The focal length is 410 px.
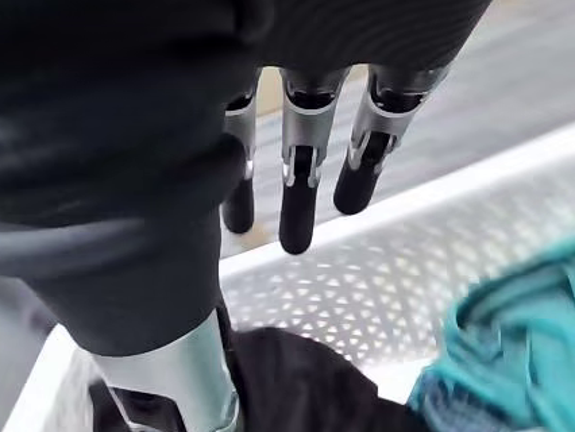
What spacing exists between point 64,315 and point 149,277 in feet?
0.055

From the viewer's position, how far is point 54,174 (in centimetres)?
4.5

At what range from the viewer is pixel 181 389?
7.5cm

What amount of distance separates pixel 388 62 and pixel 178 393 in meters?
0.075

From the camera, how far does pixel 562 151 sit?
0.208 meters

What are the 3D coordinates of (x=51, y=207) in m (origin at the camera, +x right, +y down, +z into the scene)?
(-0.029, -0.001, 0.048)

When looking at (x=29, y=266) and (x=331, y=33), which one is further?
(x=331, y=33)

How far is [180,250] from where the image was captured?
58mm

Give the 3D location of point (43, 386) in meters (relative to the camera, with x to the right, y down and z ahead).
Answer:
(-0.126, 0.088, 0.187)

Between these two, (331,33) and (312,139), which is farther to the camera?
(312,139)

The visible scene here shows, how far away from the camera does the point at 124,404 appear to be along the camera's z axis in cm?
7.7

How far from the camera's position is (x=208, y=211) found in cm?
6.0

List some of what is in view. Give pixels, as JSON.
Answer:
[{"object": "teal clothes", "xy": [555, 321]}]

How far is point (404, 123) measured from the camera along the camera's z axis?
0.139m

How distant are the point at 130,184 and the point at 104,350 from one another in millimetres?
33

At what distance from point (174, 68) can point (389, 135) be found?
106mm

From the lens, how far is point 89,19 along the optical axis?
1.63 inches

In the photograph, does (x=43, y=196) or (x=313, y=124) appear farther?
(x=313, y=124)
